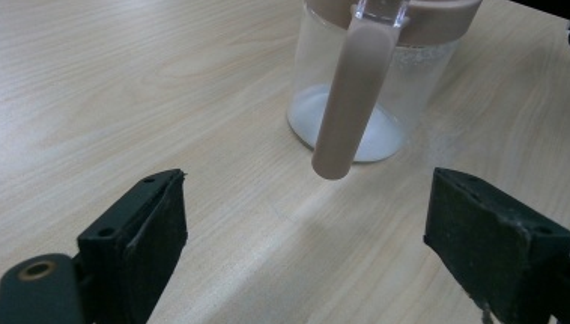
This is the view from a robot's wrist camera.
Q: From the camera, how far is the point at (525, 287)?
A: About 6.4 centimeters.
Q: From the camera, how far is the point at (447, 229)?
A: About 8.6 centimeters.
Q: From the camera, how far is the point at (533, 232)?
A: About 6.2 centimeters.
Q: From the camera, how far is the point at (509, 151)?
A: About 21.8 centimeters.
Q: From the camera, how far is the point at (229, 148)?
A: About 19.0 centimeters.
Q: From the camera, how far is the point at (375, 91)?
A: About 12.1 centimeters.
